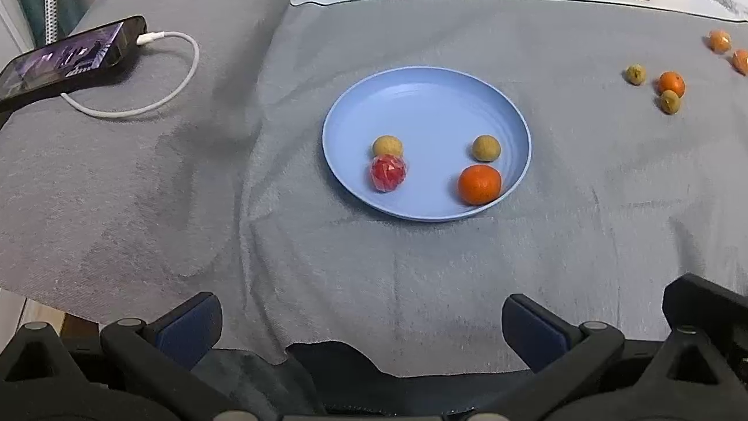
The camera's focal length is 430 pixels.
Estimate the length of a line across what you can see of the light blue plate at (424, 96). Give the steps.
True span ≈ 19.9 cm
Edge pixels: (321, 136), (531, 153)
Span in pixels = √((531 - 321)² + (153 - 136)²) = 211 px
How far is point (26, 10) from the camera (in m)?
0.660
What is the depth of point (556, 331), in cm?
10.6
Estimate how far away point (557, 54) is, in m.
0.501
